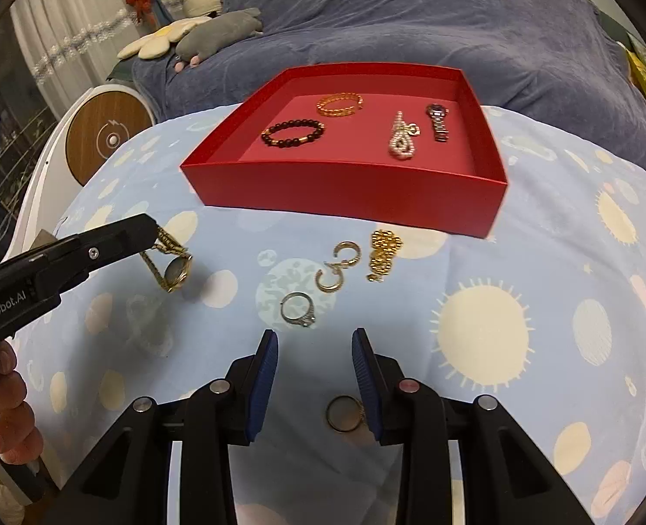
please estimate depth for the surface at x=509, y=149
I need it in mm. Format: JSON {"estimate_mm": 201}
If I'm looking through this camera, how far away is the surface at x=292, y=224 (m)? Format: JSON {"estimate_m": 0.195}
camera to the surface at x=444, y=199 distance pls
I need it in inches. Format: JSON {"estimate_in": 5.7}
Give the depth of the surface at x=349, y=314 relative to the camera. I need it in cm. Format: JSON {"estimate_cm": 15.0}
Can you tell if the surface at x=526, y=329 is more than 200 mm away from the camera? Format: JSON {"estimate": false}
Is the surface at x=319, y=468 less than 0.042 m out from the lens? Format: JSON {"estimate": false}
